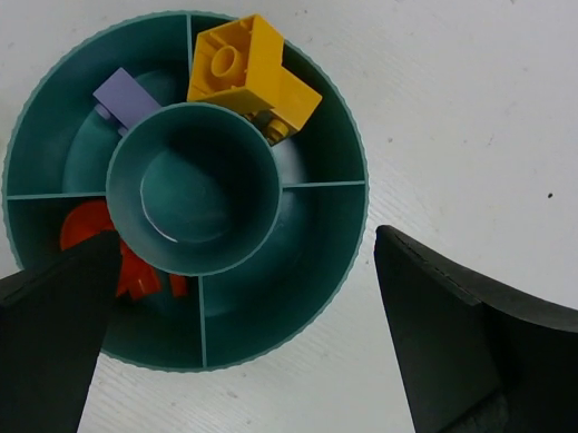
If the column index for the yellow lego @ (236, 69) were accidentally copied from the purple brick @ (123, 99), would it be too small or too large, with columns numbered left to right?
too small
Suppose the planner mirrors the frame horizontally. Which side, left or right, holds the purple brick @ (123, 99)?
right
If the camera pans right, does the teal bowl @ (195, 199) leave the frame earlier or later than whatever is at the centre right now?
earlier
